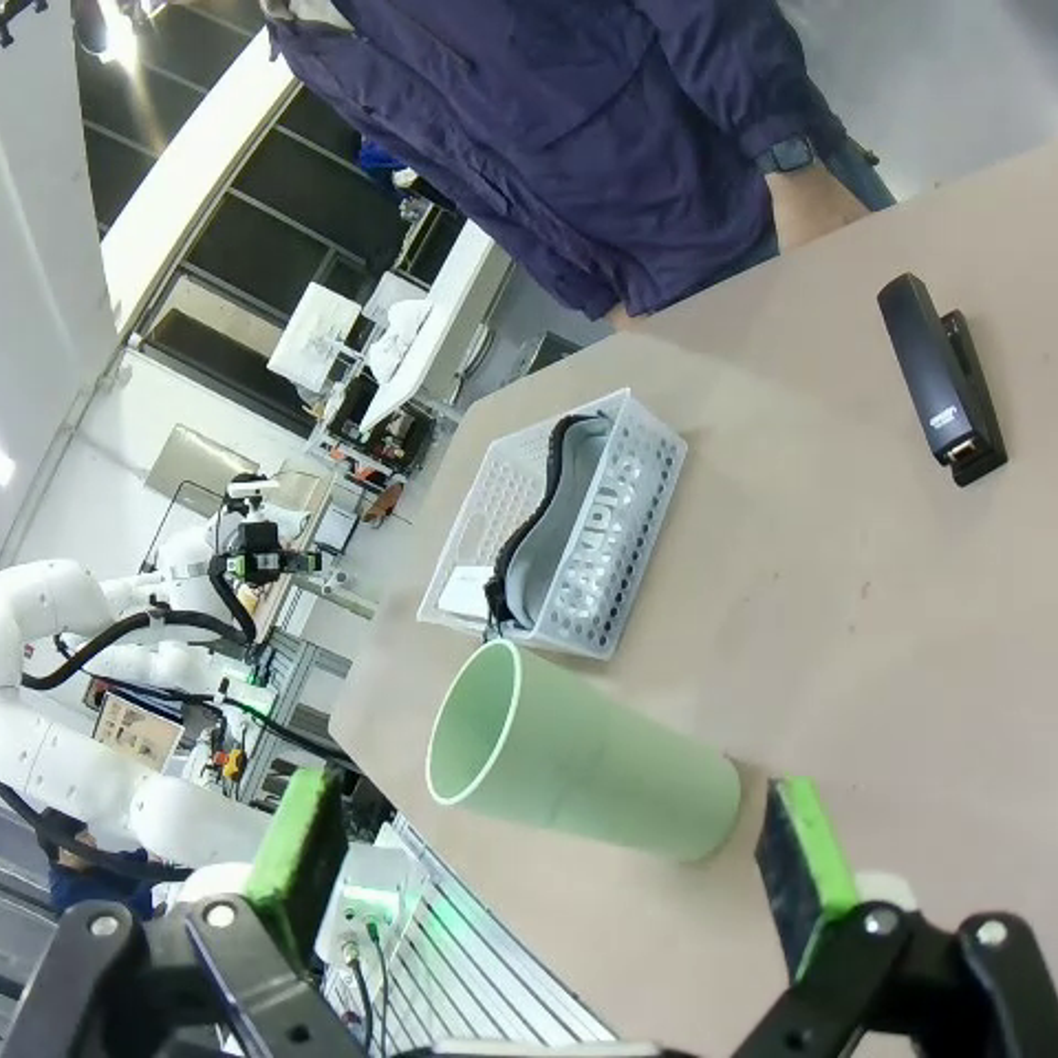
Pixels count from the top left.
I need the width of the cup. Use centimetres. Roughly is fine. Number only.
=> 7
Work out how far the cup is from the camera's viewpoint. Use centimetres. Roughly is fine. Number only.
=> 37
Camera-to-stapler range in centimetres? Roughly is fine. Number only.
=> 35
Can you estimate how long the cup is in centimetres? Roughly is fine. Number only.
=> 17
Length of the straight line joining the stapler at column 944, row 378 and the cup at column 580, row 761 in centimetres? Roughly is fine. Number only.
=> 26
